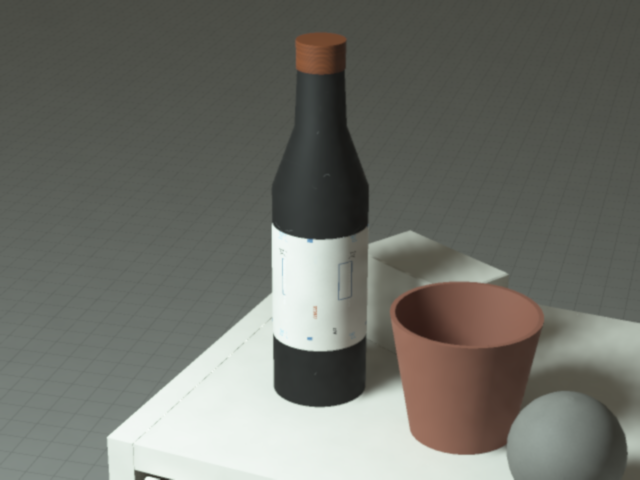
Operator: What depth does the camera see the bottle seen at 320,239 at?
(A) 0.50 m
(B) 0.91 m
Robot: (B) 0.91 m
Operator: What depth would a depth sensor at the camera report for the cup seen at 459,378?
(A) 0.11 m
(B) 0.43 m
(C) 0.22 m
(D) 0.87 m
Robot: (D) 0.87 m
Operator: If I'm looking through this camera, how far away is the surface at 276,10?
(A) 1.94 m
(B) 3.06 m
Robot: (B) 3.06 m
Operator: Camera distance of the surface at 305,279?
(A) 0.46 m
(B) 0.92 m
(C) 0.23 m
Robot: (B) 0.92 m
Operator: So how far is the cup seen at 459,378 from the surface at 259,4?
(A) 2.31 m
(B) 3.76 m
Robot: (A) 2.31 m
